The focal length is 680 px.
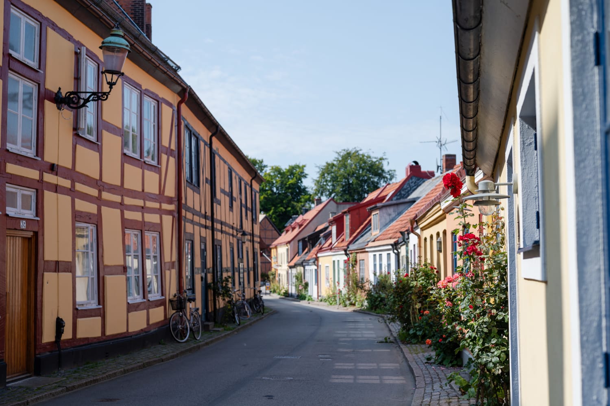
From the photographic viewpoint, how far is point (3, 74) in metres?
9.64

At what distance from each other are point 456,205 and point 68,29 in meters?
7.76

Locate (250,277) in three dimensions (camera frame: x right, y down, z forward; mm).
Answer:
(-2767, 3803, 34531)

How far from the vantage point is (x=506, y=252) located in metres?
7.27

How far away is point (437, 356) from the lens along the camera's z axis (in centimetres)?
1182

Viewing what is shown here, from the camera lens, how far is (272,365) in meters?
12.4

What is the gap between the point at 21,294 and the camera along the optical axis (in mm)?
10242

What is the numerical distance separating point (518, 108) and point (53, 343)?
886 cm

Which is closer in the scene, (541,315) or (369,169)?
(541,315)

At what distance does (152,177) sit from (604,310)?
1432 centimetres

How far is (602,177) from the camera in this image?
7.31ft

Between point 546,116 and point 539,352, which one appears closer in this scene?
point 546,116

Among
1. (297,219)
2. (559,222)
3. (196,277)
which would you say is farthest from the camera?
(297,219)

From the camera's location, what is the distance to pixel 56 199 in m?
11.2

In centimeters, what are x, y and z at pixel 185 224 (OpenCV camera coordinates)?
(-324, 59, 1831)

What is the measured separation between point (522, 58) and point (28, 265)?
8.60m

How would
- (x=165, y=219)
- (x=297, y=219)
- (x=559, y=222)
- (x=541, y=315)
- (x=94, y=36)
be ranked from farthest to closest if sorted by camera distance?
1. (x=297, y=219)
2. (x=165, y=219)
3. (x=94, y=36)
4. (x=541, y=315)
5. (x=559, y=222)

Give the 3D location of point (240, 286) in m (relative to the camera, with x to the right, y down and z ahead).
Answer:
(-2.86, 3.67, 29.88)

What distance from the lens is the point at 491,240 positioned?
7.65 m

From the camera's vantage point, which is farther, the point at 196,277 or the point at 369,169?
the point at 369,169

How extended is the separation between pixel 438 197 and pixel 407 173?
25411mm

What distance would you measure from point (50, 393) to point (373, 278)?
26500 millimetres

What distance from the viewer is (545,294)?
346 cm
